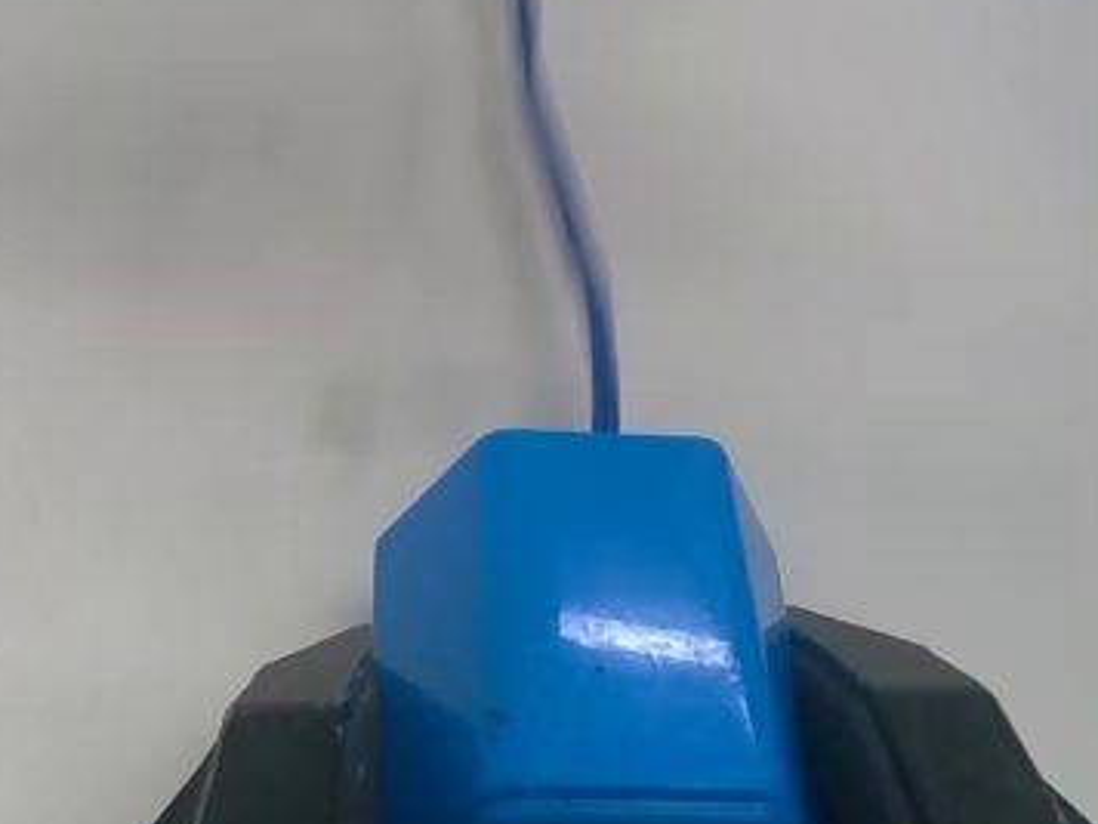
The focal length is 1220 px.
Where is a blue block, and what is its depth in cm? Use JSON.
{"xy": [590, 736], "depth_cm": 7.6}
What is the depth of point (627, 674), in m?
0.08
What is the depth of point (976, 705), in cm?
7.5
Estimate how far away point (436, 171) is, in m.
0.14
